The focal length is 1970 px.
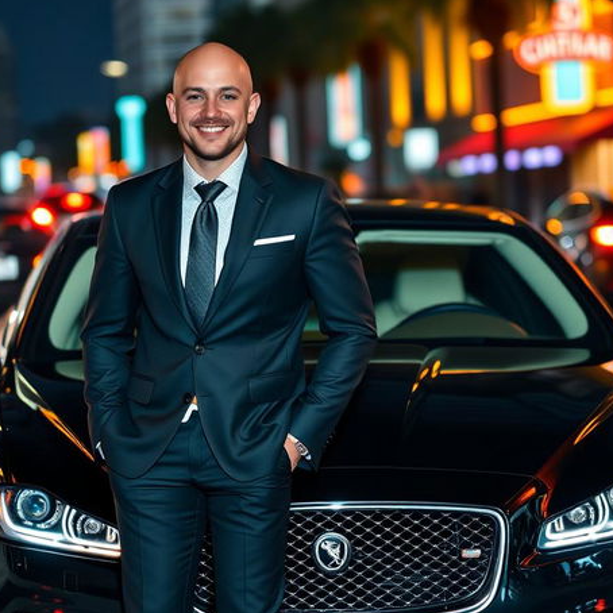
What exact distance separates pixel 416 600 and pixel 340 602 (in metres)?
0.17

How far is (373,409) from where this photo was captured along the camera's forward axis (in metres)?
4.97

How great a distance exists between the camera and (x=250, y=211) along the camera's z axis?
3.89 m

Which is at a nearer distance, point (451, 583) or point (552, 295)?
point (451, 583)

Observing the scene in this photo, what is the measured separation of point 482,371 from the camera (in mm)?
5452

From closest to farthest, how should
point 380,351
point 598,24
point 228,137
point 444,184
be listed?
point 228,137 → point 380,351 → point 598,24 → point 444,184

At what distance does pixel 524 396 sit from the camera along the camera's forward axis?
514cm

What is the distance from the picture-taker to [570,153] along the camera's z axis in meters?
54.9

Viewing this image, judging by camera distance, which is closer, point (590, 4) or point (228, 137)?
point (228, 137)

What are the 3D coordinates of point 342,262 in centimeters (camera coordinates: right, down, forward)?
(7, -9, 395)

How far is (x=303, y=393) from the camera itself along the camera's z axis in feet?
13.0

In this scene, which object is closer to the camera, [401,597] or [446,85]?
[401,597]

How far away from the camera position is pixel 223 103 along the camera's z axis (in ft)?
12.8

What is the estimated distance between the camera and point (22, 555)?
14.7 ft

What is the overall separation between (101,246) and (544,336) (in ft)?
7.62

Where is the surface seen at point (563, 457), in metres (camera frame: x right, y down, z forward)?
(0.60, 0.35, 4.61)

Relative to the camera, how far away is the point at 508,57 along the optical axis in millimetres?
60696

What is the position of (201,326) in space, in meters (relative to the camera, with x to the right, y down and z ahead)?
(-0.20, 0.04, 3.85)

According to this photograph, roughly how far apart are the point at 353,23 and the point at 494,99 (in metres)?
21.1

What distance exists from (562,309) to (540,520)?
1742 mm

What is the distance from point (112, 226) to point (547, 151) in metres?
51.1

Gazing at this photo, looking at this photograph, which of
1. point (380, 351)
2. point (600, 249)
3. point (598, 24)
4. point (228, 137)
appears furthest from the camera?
point (598, 24)

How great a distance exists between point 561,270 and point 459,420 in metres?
1.34
